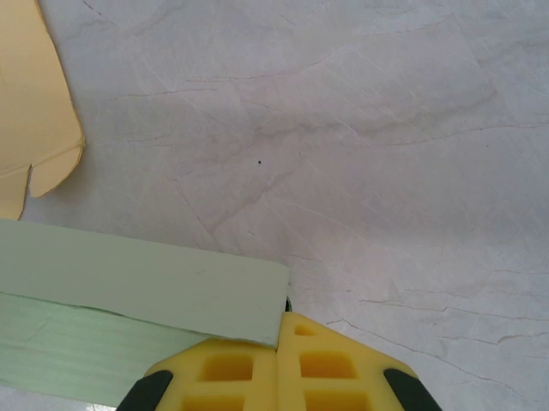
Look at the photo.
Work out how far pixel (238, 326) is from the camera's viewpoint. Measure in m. 0.08m
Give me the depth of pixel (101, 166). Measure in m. 0.22m
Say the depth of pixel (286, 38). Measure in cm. 22cm
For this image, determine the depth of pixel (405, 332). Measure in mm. 198mm
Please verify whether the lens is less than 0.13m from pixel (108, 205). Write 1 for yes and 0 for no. 0
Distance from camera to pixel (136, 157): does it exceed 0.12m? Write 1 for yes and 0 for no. 1
